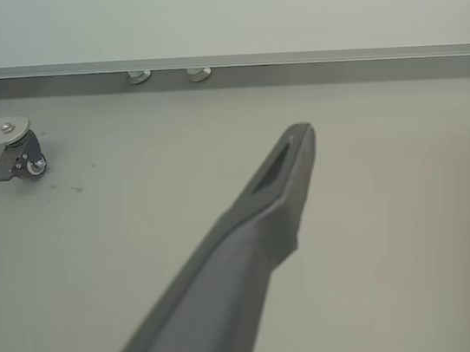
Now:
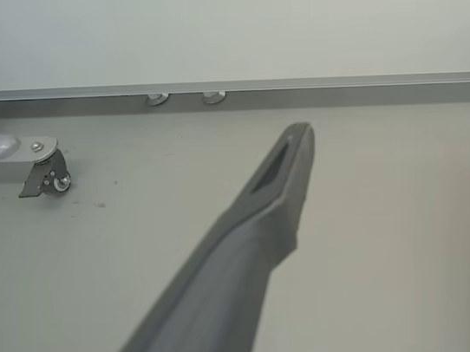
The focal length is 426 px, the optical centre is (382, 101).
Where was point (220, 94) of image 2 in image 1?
[205, 71]
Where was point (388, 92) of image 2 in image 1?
[384, 67]
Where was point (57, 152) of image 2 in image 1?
[29, 133]
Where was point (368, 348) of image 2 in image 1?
[362, 340]
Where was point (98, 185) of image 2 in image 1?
[75, 169]
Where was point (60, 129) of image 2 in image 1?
[35, 110]
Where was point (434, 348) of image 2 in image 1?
[433, 339]
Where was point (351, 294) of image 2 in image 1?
[344, 282]
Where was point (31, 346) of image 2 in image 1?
[2, 340]
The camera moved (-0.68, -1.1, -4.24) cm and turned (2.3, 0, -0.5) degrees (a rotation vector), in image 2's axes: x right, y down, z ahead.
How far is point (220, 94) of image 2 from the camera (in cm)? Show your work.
Same point in image 1: (205, 71)
Lens distortion: small
Without the rotation = (205, 71) rotated by (-2.3, 0, 0.5) degrees = (206, 87)
Disparity in x = 206 - 220 = -14 px
Pixels from centre = 206 - 382 = -176 px
Depth = (focal length × move right - pixels from centre × move ahead) / disparity = (426 × (-0.68) - (-176) × (-4.24)) / (-14) = (-289.68 - 746.24) / (-14) = -1035.92 / (-14) = 74.0 cm
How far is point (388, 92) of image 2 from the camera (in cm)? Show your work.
Same point in image 1: (384, 67)
Lens distortion: small
Without the rotation = (384, 67) rotated by (-2.3, 0, 0.5) degrees = (384, 84)
Disparity in y = 84 - 92 = -8 px, too small to triangulate
Estimated depth ≈ 73.1 cm
